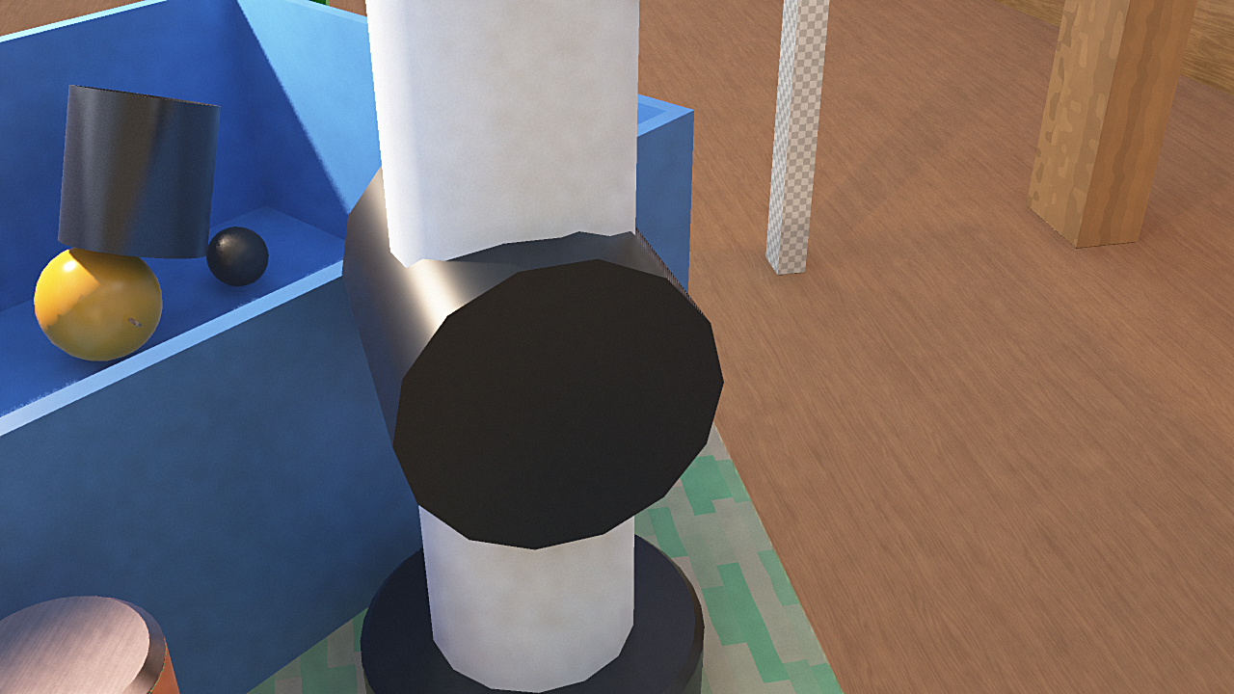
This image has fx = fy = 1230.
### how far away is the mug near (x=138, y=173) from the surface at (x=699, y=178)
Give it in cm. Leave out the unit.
230.5

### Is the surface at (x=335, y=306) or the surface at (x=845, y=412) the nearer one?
surface at (x=335, y=306)

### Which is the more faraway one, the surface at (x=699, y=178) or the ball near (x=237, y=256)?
surface at (x=699, y=178)

